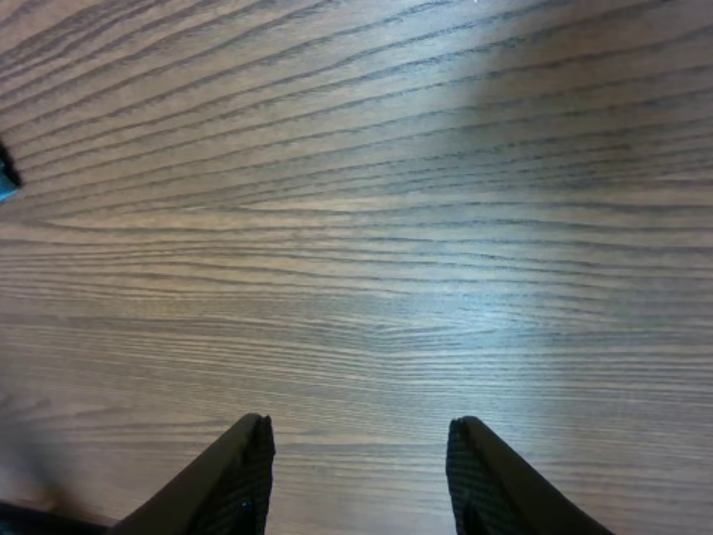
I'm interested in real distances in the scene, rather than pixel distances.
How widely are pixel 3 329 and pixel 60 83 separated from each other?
0.766 ft

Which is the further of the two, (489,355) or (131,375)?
(131,375)

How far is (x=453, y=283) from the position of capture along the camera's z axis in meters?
0.225

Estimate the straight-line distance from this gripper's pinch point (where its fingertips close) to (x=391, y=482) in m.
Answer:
0.257

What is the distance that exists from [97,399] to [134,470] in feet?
0.303

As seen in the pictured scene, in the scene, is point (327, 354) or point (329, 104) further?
point (327, 354)

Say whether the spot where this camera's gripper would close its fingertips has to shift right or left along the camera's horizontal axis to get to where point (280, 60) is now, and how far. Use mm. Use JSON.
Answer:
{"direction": "left", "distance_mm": 31}

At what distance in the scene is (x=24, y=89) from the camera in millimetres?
239

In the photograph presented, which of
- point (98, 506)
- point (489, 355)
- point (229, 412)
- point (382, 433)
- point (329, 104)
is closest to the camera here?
point (329, 104)

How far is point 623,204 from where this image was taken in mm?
183

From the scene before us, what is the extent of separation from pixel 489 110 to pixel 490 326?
0.337 ft

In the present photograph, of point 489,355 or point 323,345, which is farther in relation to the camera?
point 323,345

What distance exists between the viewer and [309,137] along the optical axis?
8.14 inches

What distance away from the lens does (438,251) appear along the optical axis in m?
0.219

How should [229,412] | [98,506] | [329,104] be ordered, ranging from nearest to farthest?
[329,104] < [229,412] < [98,506]

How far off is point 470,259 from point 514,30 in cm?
9.4

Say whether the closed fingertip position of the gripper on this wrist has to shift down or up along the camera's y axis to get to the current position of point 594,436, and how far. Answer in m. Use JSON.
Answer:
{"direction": "down", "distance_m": 0.054}

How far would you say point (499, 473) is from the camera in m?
0.067

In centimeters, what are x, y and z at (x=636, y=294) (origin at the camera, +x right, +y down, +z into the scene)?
(11.8, 1.2, 20.2)

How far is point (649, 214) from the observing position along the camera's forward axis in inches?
7.18

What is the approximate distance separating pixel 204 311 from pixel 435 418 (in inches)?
5.91

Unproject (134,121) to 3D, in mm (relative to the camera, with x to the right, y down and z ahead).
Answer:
(-106, -70, 229)

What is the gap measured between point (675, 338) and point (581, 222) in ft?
0.230

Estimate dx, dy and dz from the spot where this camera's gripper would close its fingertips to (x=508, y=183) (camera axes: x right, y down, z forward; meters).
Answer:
(0.061, -0.068, 0.097)

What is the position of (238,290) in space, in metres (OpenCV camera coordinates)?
(-0.066, 0.013, 0.270)

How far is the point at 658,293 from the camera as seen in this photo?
0.650 ft

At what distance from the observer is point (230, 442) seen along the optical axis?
79mm
